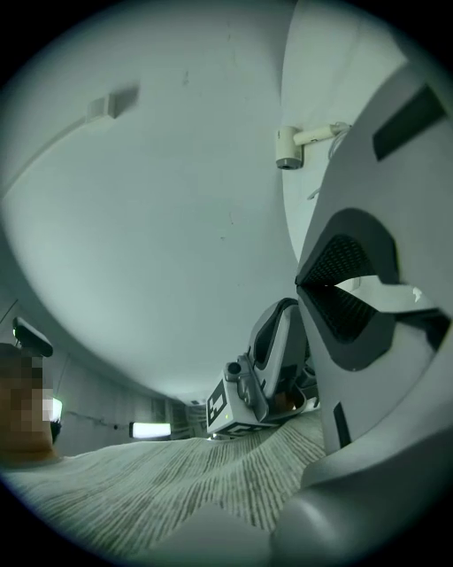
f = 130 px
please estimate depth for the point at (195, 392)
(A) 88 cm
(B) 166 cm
B
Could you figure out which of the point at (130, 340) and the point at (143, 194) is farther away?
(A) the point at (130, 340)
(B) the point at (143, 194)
A
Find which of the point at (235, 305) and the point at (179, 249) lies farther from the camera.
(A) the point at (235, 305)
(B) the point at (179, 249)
A
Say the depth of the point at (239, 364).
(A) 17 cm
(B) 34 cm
A
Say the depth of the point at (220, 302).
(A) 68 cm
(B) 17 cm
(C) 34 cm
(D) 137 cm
A
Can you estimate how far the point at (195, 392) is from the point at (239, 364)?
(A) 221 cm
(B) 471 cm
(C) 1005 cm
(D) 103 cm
A
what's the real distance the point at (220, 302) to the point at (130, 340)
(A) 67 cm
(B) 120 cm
A
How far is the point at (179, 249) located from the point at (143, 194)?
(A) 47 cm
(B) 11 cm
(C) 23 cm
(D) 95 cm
C
